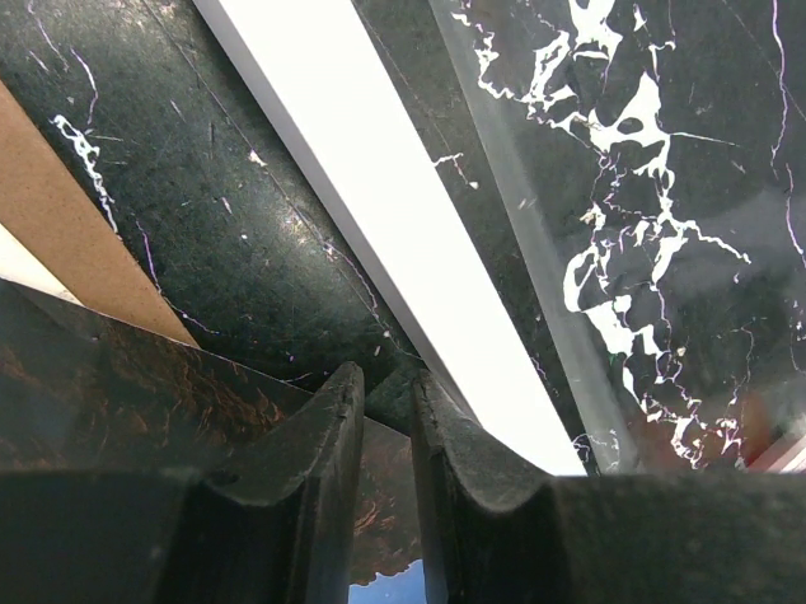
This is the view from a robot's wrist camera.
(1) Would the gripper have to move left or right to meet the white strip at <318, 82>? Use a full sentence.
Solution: Relative to my fingers, the white strip at <318, 82> is on my left.
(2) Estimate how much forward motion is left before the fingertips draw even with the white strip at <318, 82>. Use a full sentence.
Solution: Counting only the direction the gripper points, the white strip at <318, 82> is ahead of the jaw tips by 37 millimeters.
